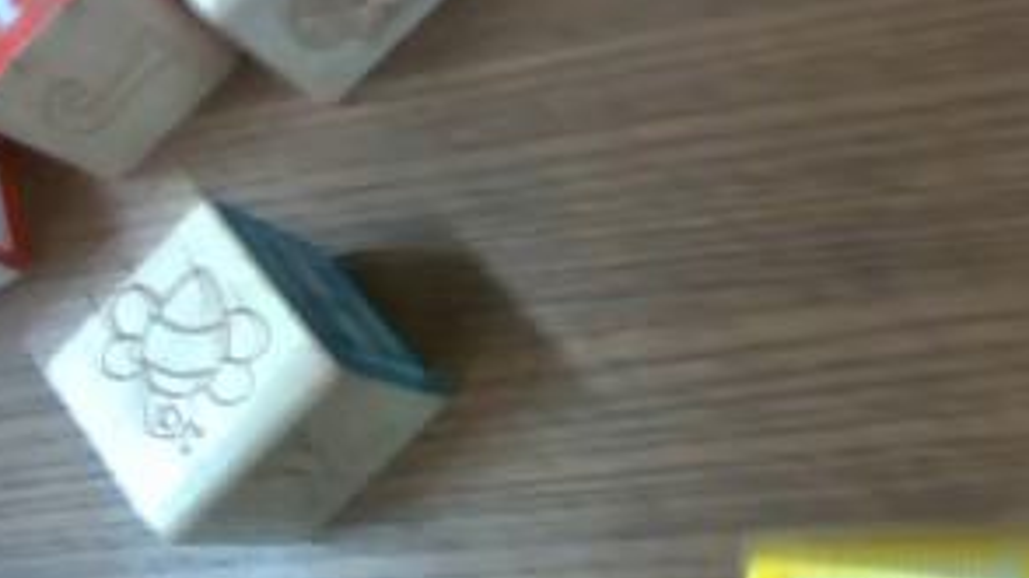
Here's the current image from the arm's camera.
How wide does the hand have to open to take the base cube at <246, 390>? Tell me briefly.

roughly 39mm

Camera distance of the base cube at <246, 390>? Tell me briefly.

Roughly 133mm.

